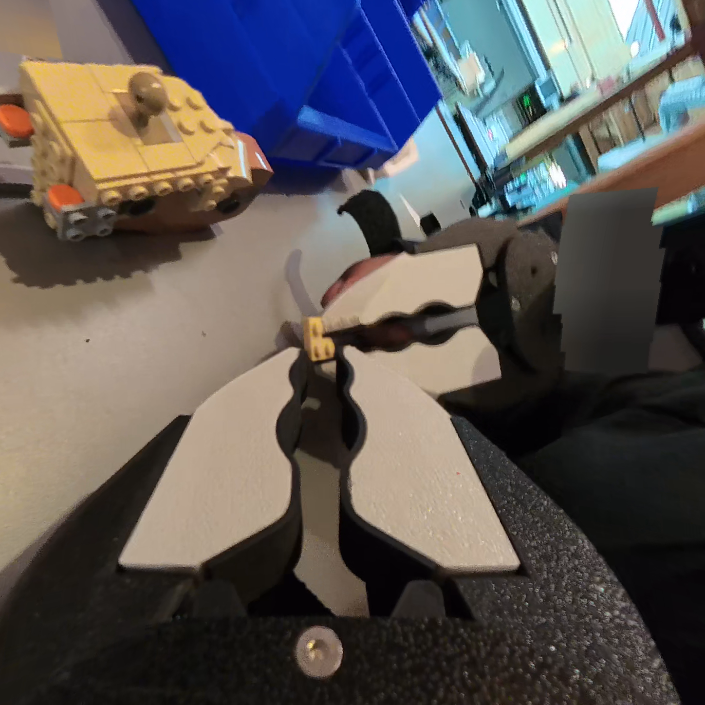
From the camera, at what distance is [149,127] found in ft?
0.39

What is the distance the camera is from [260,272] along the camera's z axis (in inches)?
8.66

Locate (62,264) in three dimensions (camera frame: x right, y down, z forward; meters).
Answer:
(-0.099, -0.030, 0.130)

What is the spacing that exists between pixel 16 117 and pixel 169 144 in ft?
0.13

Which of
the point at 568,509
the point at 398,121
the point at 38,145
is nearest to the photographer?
the point at 38,145

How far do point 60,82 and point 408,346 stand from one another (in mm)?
138

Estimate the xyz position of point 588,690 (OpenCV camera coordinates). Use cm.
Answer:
(2.8, 4.1, 4.6)

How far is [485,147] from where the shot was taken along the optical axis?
190.30 inches

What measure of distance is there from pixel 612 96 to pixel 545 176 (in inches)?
36.16

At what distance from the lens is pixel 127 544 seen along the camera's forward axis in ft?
0.20

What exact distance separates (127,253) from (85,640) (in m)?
0.14

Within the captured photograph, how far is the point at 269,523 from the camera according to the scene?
6.6 centimetres

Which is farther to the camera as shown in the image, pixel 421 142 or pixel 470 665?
pixel 421 142

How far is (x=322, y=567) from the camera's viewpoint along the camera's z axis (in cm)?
16.5

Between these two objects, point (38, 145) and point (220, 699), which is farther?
point (38, 145)

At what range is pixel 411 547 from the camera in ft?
0.21

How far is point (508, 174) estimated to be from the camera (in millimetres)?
4758
